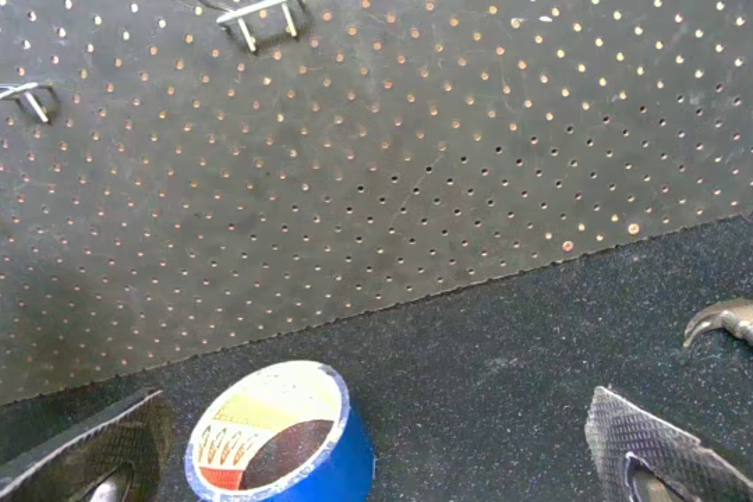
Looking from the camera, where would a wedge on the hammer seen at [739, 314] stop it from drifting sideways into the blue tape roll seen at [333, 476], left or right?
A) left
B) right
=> A) left
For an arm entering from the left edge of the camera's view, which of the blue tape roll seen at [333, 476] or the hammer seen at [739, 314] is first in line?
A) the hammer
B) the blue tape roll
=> B) the blue tape roll
